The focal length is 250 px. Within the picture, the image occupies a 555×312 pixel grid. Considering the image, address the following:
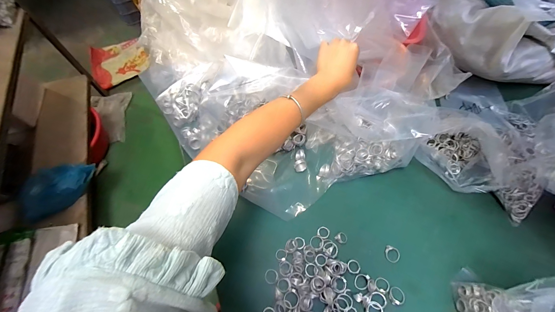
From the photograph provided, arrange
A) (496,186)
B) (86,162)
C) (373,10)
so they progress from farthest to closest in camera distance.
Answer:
(86,162) → (373,10) → (496,186)

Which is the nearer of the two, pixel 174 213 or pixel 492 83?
pixel 174 213

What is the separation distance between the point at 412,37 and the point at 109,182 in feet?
5.048

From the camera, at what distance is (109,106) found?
1483mm

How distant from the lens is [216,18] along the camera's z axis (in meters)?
0.647

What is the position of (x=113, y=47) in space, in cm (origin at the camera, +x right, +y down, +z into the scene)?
(-111.8, -73.9, 170.0)

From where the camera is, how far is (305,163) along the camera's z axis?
1.730ft

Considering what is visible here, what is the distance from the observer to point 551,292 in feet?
0.897

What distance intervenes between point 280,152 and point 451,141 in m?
0.362

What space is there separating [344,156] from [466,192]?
24.3 cm

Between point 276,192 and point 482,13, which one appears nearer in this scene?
point 276,192

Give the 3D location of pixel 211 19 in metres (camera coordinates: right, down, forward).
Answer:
(-0.167, -0.345, 0.633)

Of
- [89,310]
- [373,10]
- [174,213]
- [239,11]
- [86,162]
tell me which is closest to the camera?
[89,310]

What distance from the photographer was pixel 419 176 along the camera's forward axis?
512mm

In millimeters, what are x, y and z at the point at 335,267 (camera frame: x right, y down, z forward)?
(101, 192, 432)

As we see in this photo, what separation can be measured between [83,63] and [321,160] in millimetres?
2007

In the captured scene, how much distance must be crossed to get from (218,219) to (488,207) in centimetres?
52.3

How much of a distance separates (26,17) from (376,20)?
1338mm

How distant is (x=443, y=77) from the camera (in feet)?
2.025

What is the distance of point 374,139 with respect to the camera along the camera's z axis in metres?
0.506

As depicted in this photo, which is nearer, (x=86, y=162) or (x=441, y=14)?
(x=441, y=14)

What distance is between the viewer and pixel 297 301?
41.0cm

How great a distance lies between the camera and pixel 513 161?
47.5 centimetres
